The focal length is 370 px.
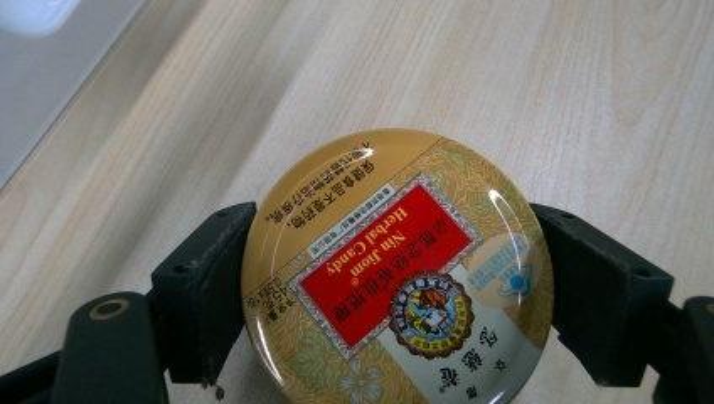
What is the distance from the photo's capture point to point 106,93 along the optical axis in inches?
4.70

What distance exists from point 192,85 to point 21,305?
0.266 ft

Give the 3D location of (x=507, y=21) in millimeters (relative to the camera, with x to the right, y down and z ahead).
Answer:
(54, -66, 131)

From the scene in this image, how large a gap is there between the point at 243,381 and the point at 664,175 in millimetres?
144

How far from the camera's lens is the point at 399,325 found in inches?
2.77

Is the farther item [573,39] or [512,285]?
[573,39]

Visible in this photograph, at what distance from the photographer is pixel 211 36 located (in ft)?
0.41

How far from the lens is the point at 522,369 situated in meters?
0.07

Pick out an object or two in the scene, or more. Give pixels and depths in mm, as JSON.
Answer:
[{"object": "round gold candy tin", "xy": [396, 270], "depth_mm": 73}]

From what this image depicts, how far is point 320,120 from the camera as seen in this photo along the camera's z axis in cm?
11.9

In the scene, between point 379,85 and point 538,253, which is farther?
point 379,85

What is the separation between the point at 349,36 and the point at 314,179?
0.240 feet

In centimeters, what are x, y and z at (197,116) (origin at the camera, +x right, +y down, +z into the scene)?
(-5.2, -2.8, 11.8)

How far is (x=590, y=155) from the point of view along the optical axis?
119mm

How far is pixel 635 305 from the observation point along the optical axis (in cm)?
6.3

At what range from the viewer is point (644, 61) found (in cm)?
12.9

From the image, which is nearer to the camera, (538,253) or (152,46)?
(538,253)

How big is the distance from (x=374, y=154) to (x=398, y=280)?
0.089ft
